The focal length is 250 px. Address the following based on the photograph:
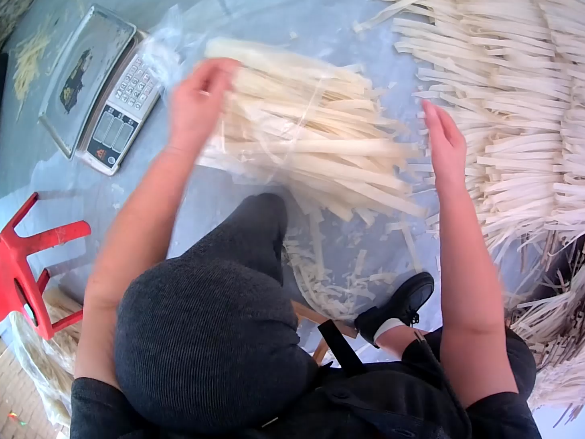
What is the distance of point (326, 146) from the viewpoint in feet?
1.140

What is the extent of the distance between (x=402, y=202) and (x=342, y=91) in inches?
8.60

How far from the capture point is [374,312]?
614 mm

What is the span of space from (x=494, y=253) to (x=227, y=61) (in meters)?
0.892

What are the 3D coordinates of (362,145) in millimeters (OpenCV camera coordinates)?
(107, -114, 357)

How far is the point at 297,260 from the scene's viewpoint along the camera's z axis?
1.881ft

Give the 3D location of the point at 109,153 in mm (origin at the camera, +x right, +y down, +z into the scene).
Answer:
(-432, -151, 446)

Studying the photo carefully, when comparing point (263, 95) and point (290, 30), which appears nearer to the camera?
point (263, 95)

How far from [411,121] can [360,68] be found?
0.164m

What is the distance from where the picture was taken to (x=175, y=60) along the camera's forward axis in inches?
14.20

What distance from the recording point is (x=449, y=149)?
27.6cm

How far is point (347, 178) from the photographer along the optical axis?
356 mm

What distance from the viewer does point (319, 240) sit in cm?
55.3

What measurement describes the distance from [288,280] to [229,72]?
1.547 feet

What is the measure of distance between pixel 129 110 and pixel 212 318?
1.642ft

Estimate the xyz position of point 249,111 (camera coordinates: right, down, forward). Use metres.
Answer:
(-0.064, -0.157, 0.330)

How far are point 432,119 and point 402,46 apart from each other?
0.884 feet

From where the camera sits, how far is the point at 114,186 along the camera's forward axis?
51.1cm

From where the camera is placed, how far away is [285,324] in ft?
0.640
